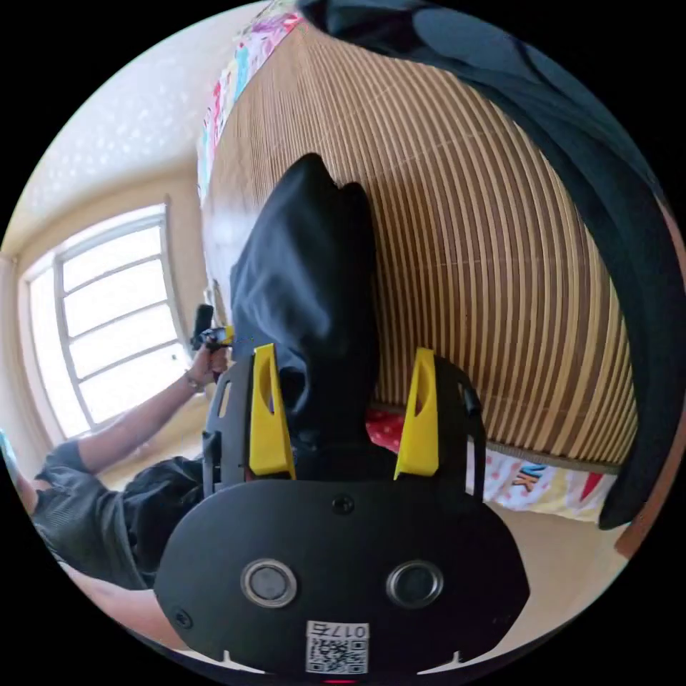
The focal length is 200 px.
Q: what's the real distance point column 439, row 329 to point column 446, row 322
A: approximately 0.6 cm
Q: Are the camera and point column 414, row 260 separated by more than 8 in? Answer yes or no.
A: no
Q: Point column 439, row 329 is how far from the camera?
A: approximately 10.4 cm
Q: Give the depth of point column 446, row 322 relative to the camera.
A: approximately 10.0 cm
